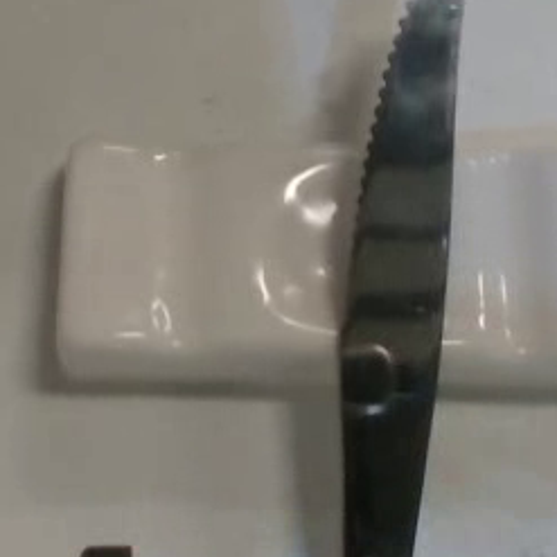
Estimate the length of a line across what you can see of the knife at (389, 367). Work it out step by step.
Real size ≈ 1.6 cm
Edges: (341, 363), (437, 372)
Apparent size = √((437 − 341)² + (372 − 363)²) = 96 px
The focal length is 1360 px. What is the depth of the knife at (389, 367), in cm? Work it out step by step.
Distance = focal length × real size / apparent size = 1360 × 1.6 / 96 = 22.7 cm
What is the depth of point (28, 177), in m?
0.24
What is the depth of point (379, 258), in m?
0.22
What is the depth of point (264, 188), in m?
0.23
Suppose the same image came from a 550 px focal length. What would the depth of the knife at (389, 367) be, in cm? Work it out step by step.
Distance = focal length × real size / apparent size = 550 × 1.6 / 96 = 9.2 cm
